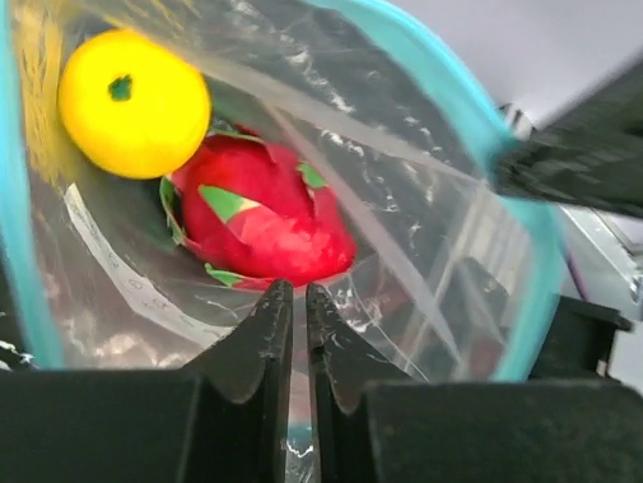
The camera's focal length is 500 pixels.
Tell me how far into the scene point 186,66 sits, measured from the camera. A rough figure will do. 26 cm
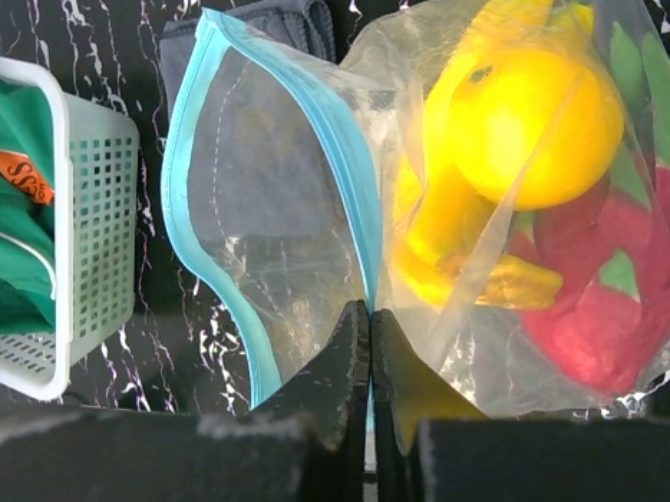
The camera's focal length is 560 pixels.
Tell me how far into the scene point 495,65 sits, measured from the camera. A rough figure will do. 23 cm
